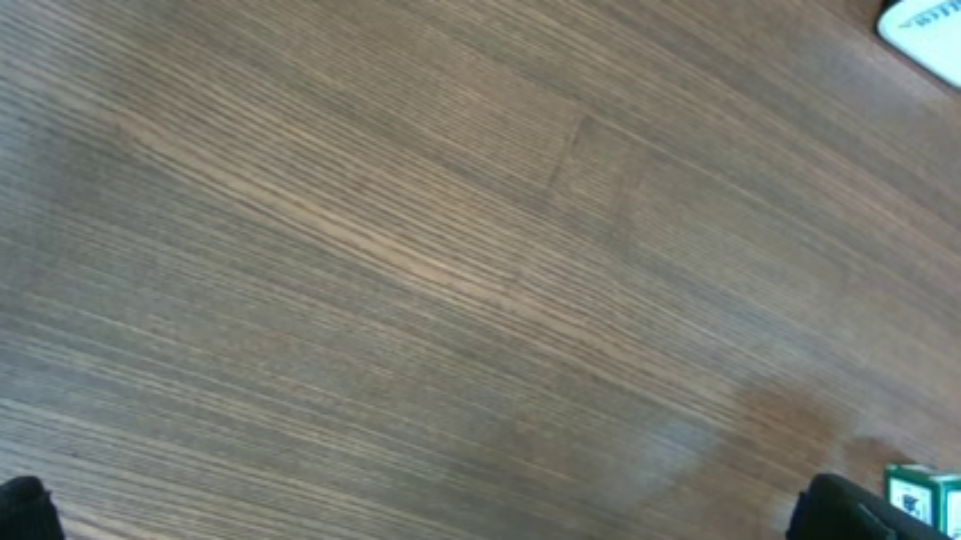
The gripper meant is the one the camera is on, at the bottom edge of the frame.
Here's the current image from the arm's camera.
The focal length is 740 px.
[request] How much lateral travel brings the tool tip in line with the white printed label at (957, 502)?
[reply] My estimate is 25.1cm to the right.
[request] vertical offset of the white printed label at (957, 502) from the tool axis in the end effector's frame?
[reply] Move the gripper 18.5cm down.
